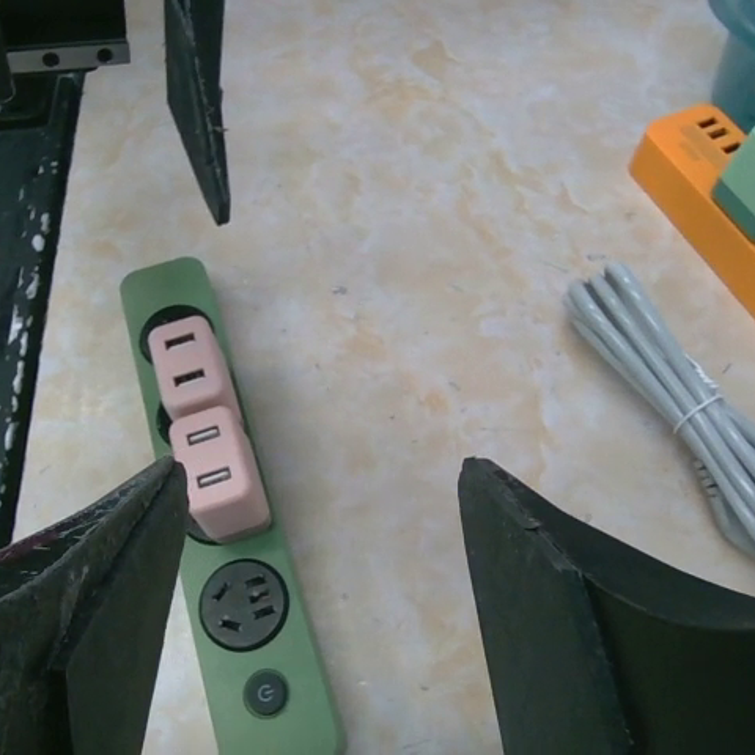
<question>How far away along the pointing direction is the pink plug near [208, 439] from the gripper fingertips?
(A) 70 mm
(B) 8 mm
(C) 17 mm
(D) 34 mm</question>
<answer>(A)</answer>
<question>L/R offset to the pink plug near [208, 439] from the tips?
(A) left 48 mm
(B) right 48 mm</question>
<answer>(A)</answer>
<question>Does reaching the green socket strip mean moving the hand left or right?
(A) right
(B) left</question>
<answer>(B)</answer>
